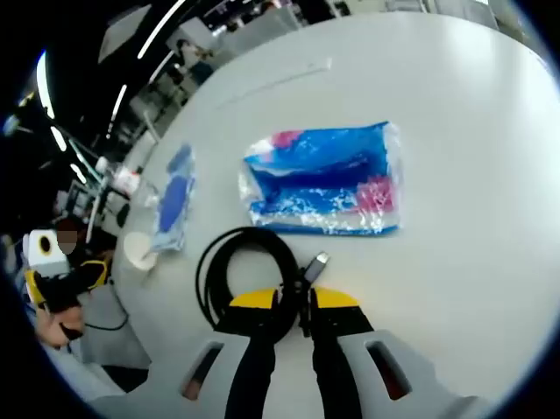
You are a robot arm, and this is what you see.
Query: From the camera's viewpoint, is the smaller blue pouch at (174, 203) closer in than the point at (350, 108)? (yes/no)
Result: No
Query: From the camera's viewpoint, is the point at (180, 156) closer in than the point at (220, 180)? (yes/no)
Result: No
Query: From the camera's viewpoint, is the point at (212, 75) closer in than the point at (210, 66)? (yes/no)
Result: Yes
